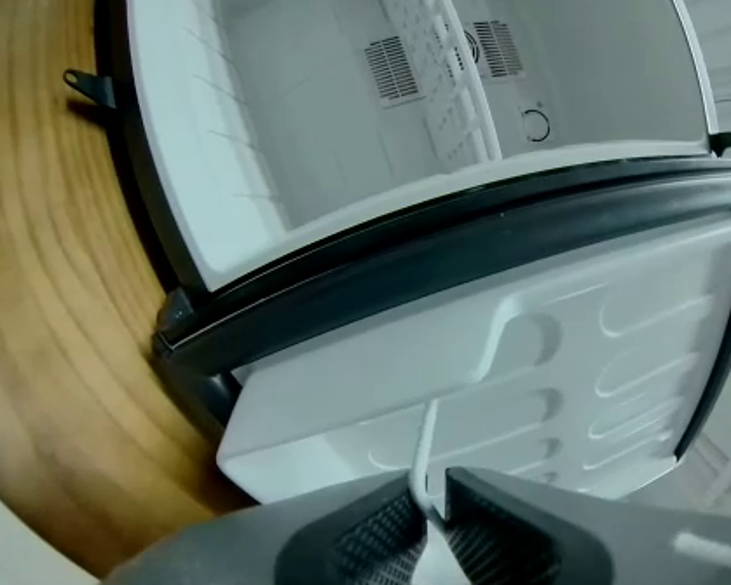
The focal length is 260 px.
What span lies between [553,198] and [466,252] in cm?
4.8

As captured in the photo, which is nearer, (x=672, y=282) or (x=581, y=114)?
(x=672, y=282)

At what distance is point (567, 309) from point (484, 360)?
0.276 ft

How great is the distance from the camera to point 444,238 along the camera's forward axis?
0.108 m

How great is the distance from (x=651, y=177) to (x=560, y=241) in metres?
0.069

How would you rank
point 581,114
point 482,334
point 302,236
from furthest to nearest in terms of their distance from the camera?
point 581,114, point 302,236, point 482,334

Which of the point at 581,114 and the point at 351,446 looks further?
the point at 581,114

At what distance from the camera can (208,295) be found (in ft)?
0.595

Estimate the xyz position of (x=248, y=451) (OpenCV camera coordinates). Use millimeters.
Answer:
(-50, 61, 95)

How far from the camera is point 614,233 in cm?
9.3

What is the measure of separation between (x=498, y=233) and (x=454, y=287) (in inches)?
1.24

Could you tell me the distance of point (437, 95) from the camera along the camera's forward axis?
245 millimetres

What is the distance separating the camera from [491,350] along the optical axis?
0.272 feet

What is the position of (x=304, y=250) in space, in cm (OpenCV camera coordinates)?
(-3.7, -2.5, 16.4)

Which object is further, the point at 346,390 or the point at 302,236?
the point at 302,236

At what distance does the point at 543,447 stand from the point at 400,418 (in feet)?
0.433

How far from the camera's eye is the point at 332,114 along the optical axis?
1.076 ft

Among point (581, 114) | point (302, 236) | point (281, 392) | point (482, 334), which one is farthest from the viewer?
point (581, 114)

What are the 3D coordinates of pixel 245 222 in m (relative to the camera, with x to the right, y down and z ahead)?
(-0.105, -0.061, 0.232)

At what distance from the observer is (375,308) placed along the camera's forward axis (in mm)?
123

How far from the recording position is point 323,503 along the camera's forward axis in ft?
0.212

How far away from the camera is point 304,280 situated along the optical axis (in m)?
0.126
